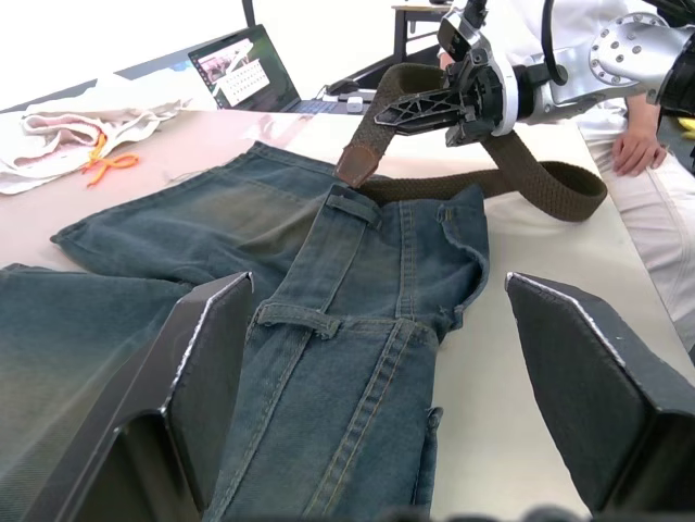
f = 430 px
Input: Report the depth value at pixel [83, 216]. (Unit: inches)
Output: about 18.0 in
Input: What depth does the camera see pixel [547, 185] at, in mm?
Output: about 372 mm
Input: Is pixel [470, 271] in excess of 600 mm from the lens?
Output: no
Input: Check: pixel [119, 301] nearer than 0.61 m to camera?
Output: yes
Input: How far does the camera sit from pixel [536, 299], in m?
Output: about 0.086 m
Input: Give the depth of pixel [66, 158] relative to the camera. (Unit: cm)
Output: about 57.0 cm
